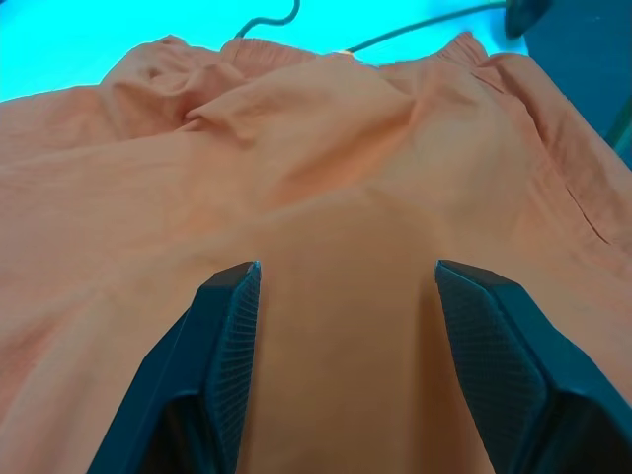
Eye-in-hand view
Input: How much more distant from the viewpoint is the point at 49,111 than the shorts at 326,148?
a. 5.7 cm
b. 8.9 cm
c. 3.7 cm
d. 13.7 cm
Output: a
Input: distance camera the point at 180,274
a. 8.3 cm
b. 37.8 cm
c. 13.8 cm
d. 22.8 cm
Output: c
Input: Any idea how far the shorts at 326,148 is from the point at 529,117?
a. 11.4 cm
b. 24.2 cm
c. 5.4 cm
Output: a
